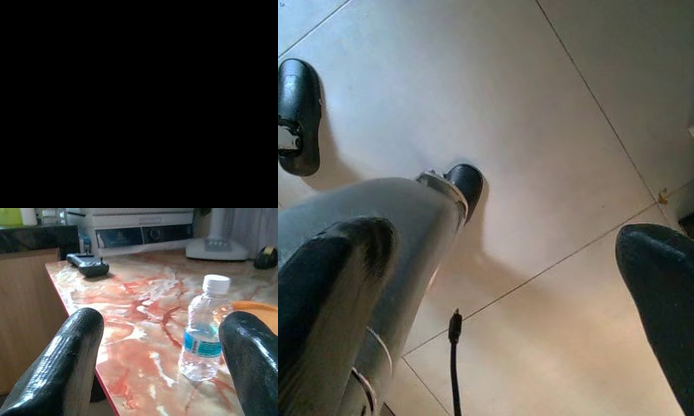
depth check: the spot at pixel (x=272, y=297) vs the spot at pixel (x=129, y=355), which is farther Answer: spot at pixel (x=272, y=297)
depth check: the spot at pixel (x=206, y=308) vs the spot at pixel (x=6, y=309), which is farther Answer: spot at pixel (x=6, y=309)
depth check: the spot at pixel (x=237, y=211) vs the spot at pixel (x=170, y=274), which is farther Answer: spot at pixel (x=237, y=211)
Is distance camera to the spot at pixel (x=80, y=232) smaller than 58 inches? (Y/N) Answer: Y
